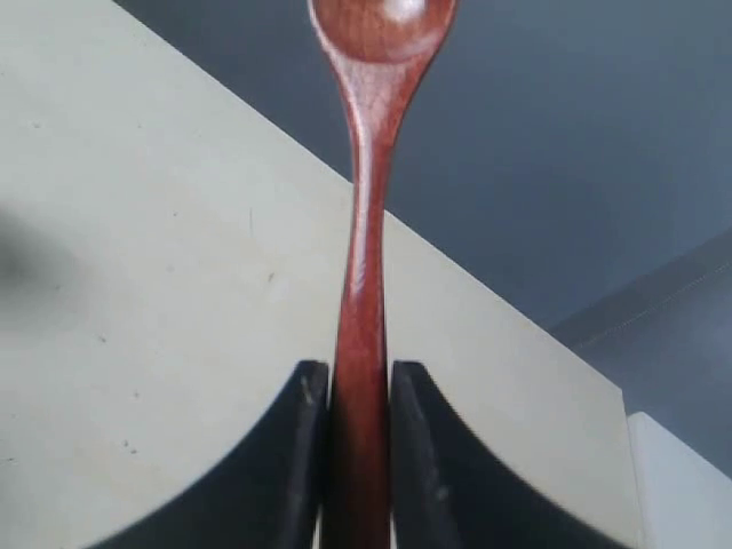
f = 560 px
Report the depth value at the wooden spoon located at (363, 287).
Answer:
11.4cm.
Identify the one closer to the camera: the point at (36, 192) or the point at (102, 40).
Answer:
The point at (36, 192).
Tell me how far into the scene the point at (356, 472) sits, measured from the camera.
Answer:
10.0cm.
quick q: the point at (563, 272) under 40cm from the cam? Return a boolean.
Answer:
False
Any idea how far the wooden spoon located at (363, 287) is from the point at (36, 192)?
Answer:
35.6cm.
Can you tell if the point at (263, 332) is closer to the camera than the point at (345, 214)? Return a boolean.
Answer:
True
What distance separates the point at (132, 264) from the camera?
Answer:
39.7cm.
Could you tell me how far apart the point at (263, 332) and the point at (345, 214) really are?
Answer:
18.6cm.
